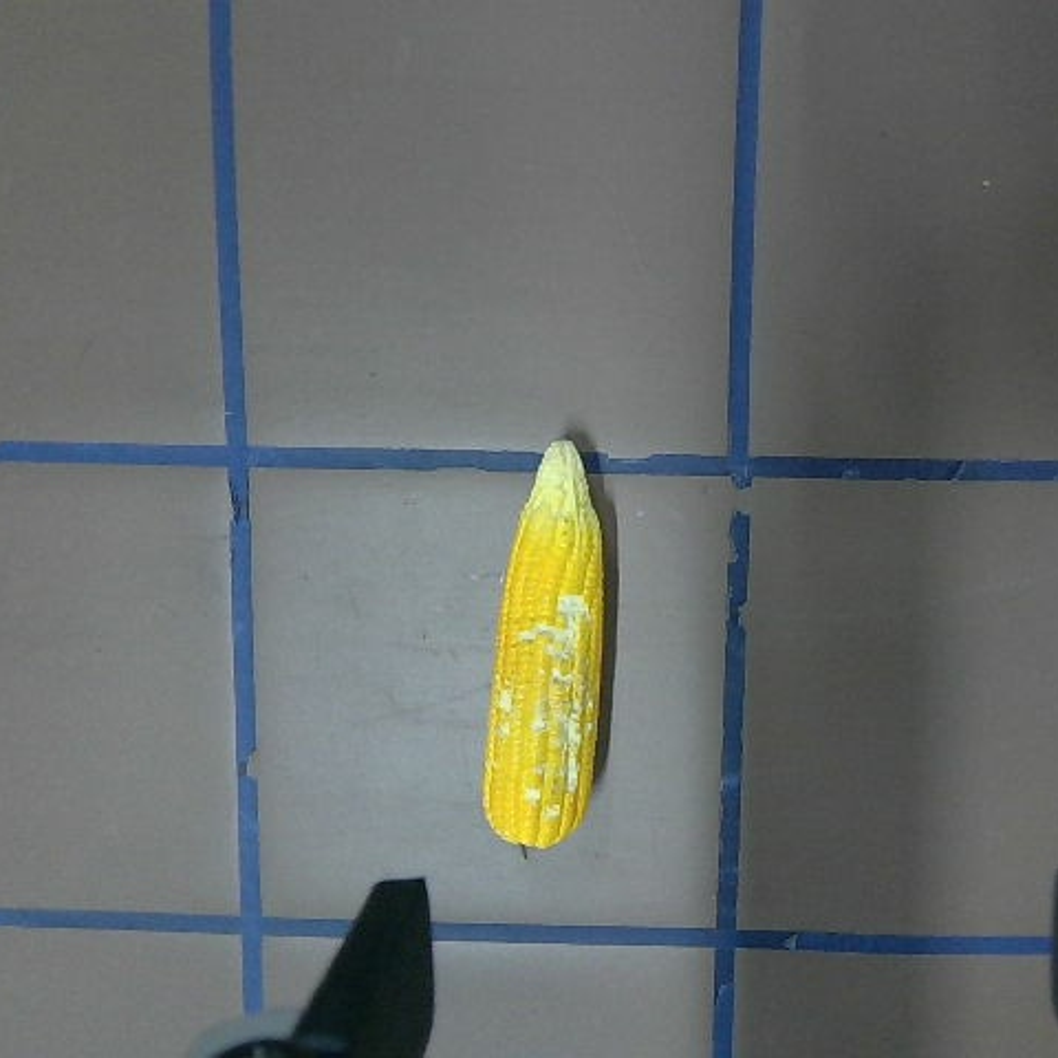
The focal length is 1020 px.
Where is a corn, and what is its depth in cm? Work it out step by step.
Position in the image: (543, 726)
Edge pixels: (532, 845), (566, 440)
Size in the image = √((566 − 532)² + (845 − 440)²) = 406 px
True size ≈ 18.2 cm
Distance from the camera = focal length × true size ÷ size in the image = 1020 × 18.2 ÷ 406 = 45.7 cm
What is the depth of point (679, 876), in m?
0.511
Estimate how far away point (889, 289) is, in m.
0.471
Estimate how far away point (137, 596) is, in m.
0.496
